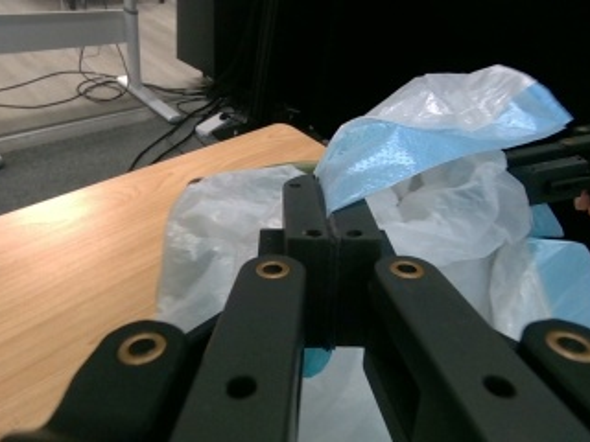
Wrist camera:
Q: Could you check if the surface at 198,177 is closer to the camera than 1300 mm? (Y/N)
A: Y
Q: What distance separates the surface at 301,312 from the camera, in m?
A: 0.07 m
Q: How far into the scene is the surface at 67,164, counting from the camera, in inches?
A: 59 in
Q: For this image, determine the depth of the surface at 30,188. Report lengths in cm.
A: 137 cm
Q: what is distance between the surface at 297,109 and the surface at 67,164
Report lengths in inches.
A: 38 in
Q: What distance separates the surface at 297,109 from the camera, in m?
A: 1.77 m
